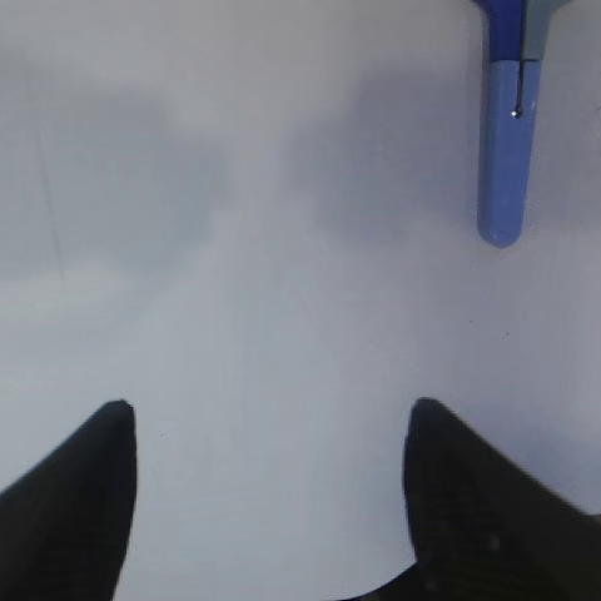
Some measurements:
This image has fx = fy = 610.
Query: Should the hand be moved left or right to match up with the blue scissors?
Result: Right
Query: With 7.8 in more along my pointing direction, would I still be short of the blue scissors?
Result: No
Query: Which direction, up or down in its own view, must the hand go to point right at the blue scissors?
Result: Up
